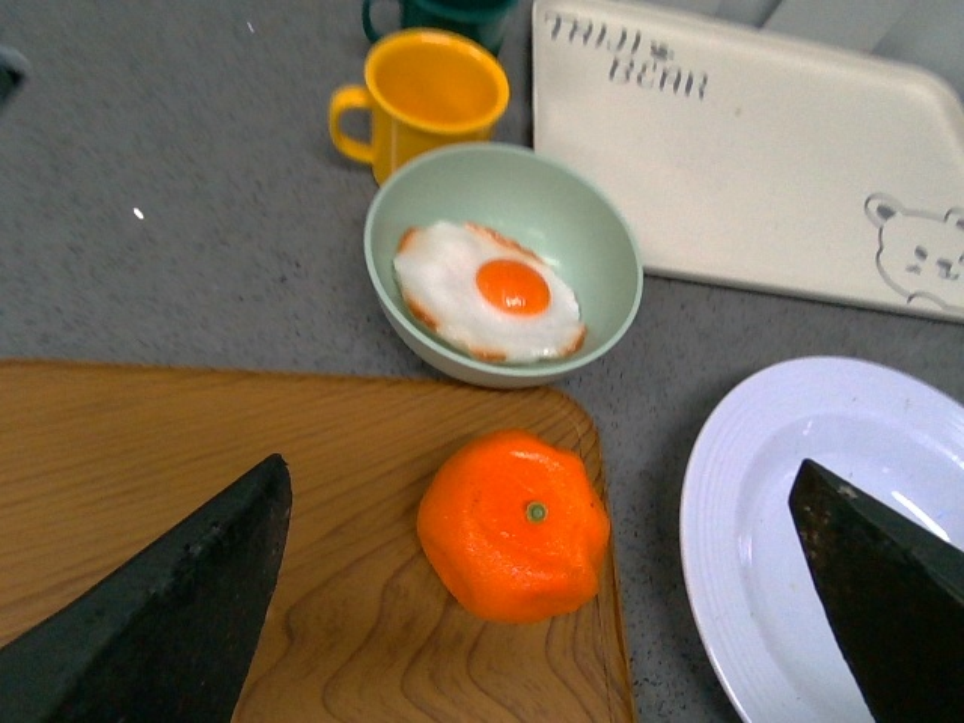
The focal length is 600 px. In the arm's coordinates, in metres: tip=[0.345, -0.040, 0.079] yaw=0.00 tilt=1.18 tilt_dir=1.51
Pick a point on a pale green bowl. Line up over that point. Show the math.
Pale green bowl: at (503, 187)
Going straight down, the gripper lands at: (431, 672)
Gap right in the picture ≈ 0.019 m
Gap up in the picture ≈ 0.225 m
Picture right, in the arm's axes = (cos(yaw), sin(yaw)) = (cos(0.00), sin(0.00)) = (1.000, 0.000)
Picture up, in the arm's axes = (-sin(yaw), cos(yaw)) = (0.000, 1.000)
Move = gap right * picture right + gap up * picture up = 0.019 * (1.000, 0.000) + 0.225 * (0.000, 1.000) = (0.019, 0.225) m
New position = tip + move = (0.345, -0.040) + (0.019, 0.225) = (0.364, 0.185) m
Length of the move = sqrt(0.019^2 + 0.225^2) = 0.226 m
Already lined up (within 0.02 m)? 0.226 >= 0.02, so no
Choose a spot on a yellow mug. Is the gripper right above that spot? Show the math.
Yellow mug: at (433, 91)
Going straight down, the gripper lands at: (431, 672)
Gap right in the picture ≈ -0.024 m
Gap up in the picture ≈ 0.284 m
Picture right, in the arm's axes = (cos(yaw), sin(yaw)) = (cos(0.00), sin(0.00)) = (1.000, 0.000)
Picture up, in the arm's axes = (-sin(yaw), cos(yaw)) = (0.000, 1.000)
Move = gap right * picture right + gap up * picture up = -0.024 * (1.000, 0.000) + 0.284 * (0.000, 1.000) = (-0.024, 0.284) m
New position = tip + move = (0.345, -0.040) + (-0.024, 0.284) = (0.321, 0.244) m
Length of the move = sqrt((-0.024)^2 + 0.284^2) = 0.285 m
Lined up (within 0.02 m)? 0.285 >= 0.02, so no
